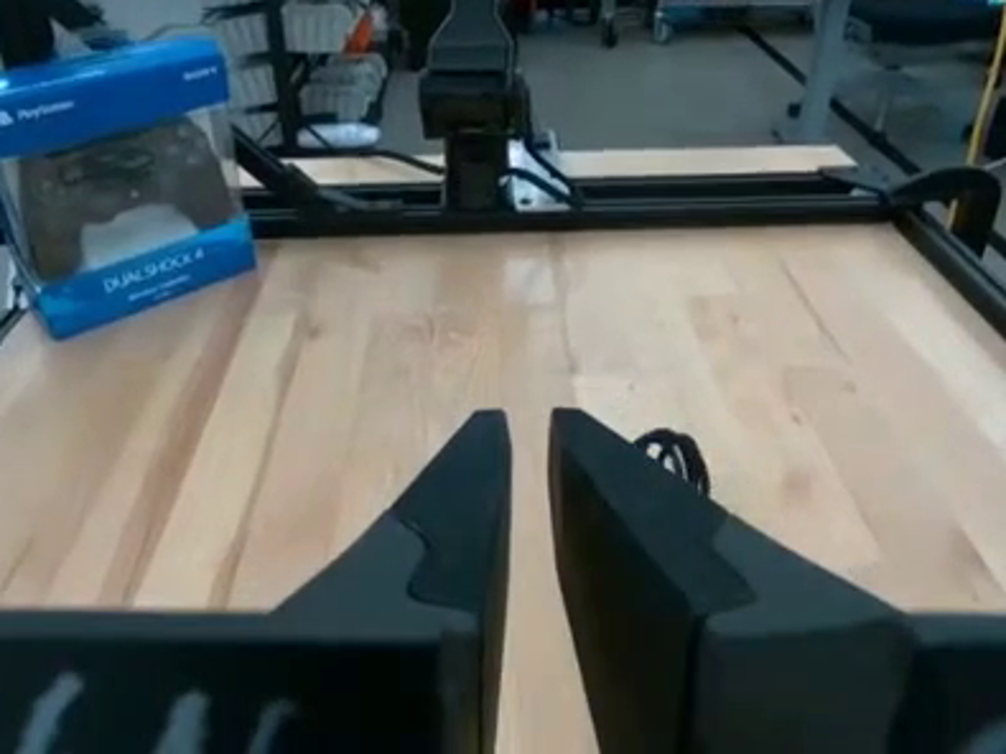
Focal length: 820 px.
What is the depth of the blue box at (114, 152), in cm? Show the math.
Real span ≈ 18.5 cm
Edges: (83, 57), (164, 298)
Span in the image = √((164 − 83)² + (298 − 57)²) = 254 px
Depth = focal length × real span / span in the image = 820 × 18.5 / 254 = 59.7 cm
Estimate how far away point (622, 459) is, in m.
0.087
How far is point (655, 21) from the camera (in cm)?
409.6
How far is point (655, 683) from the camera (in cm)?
6.6
